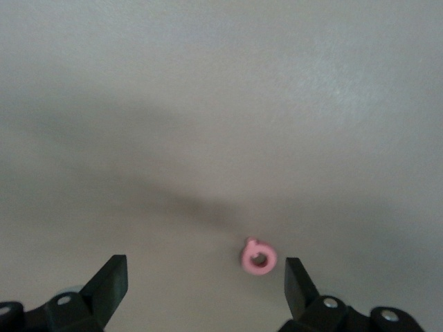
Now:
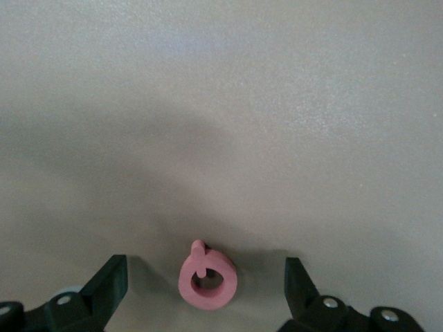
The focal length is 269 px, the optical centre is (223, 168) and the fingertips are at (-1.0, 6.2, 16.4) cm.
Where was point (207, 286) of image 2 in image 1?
[258, 262]
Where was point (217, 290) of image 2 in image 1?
[262, 264]
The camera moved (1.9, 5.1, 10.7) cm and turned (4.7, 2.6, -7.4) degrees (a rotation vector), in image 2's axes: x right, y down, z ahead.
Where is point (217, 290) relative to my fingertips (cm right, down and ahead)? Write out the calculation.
Match in image 1: (262, 264)
Lens distortion: small, but the shift is too small to rely on once the turn is undone
Depth ≈ 15.0 cm
Right of the camera = (x - centre x) · depth / focal length = (217 - 223) · 15.0 / 269 = -0.3 cm
Down from the camera = (y - centre y) · depth / focal length = (290 - 168) · 15.0 / 269 = 6.8 cm
From the fingertips = (right, down, depth) - fingertips = (-0.3, 6.8, 15.0) - (-1.0, 6.2, 16.4) = (0.7, 0.6, -1.4) cm
Is that point where the fingertips would close? yes
